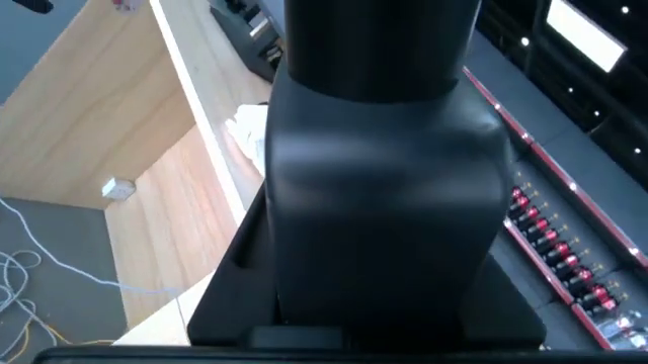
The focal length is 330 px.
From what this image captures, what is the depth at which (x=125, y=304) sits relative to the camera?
1178 mm

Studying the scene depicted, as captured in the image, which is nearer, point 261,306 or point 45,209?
point 261,306

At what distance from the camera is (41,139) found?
1.004 meters

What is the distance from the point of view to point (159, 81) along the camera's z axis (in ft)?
3.394

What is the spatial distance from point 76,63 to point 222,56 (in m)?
0.456

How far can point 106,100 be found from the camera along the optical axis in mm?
1003

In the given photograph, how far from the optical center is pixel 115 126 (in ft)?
3.554

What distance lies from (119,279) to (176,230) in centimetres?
27.8

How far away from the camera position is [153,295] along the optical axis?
48.35 inches

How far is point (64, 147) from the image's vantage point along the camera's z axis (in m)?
1.054

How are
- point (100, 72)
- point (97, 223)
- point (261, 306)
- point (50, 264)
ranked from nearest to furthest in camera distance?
point (261, 306) < point (100, 72) < point (50, 264) < point (97, 223)

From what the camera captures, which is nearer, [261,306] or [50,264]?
[261,306]

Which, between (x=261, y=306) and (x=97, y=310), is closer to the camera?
(x=261, y=306)

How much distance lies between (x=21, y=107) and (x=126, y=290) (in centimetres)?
68.2

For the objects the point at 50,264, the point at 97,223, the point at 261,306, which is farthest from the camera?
the point at 97,223

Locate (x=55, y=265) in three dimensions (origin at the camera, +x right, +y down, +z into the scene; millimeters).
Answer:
(-889, 271, 1103)

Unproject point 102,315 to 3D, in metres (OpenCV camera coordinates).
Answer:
(-0.733, 0.440, 1.105)

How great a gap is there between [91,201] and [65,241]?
17.5cm

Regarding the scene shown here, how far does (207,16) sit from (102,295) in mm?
981

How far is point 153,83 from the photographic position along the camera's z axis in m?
1.031

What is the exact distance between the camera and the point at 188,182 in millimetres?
1262

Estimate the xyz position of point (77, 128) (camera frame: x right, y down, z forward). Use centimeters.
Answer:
(-76.2, -17.0, 102.9)

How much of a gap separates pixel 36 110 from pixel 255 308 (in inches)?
47.13
